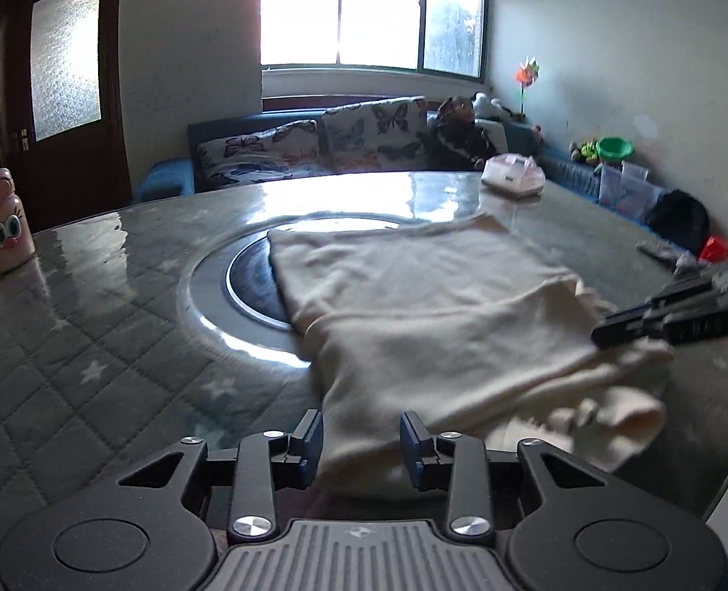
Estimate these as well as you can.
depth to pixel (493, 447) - 6 inches
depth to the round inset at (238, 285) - 13 inches
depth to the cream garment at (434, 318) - 10 inches
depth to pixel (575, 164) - 82 inches
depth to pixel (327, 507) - 6 inches
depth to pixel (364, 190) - 23 inches
